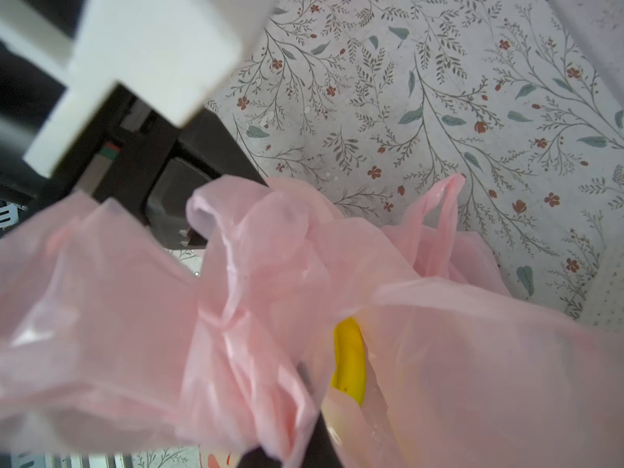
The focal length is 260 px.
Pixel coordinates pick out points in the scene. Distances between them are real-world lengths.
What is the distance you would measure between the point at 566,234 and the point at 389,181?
21.1 centimetres

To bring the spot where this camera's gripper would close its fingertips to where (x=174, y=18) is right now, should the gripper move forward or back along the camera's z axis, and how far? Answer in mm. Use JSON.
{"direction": "back", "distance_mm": 58}

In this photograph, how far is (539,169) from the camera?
35.5 cm

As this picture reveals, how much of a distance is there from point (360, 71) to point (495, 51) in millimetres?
190

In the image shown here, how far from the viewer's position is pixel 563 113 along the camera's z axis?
0.370 meters

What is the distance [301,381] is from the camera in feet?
0.254

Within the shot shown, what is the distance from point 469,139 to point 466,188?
6.4 centimetres

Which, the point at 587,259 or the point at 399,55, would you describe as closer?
the point at 587,259

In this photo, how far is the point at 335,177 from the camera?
349mm

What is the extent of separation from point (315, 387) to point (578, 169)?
0.446 metres

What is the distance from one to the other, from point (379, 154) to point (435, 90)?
0.119 m

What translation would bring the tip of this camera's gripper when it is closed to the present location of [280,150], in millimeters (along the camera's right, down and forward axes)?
(-37, -156, 260)

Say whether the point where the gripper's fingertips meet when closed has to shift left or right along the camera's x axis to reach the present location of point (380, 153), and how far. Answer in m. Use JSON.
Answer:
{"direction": "right", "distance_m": 0.097}

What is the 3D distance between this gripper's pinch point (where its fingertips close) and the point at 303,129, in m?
0.324

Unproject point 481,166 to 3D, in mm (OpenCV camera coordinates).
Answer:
(214, -81, 354)

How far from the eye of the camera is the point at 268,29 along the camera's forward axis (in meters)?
0.392

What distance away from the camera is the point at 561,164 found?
1.169 feet

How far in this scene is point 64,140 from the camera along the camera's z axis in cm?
5.8

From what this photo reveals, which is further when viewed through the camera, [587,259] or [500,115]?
[500,115]

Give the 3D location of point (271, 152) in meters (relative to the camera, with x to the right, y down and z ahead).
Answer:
(-0.057, -0.105, 0.354)

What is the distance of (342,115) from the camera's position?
0.366 metres

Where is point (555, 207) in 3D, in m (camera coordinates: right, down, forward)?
(0.294, -0.030, 0.346)

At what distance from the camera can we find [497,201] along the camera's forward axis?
34.6 cm

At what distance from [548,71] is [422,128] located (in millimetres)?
190

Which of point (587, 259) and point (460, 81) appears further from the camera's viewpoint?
point (460, 81)
